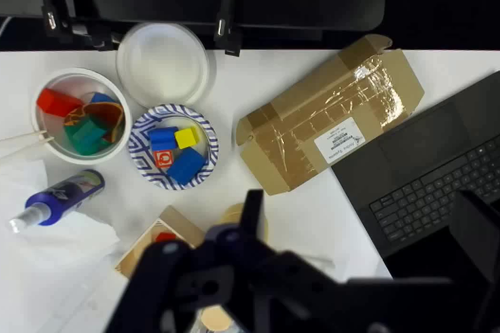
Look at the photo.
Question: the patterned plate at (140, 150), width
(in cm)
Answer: Probably around 14.4 cm.

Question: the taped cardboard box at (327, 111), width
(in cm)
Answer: Probably around 15.0 cm.

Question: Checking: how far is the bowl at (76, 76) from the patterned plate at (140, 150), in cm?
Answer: Looks like 14.6 cm.

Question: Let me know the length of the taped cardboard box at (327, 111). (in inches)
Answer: 12.1 in or so.

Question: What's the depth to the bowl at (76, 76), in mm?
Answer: The bowl at (76, 76) sits about 542 mm away.

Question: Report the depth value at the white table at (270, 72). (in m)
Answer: Depth: 0.593 m.

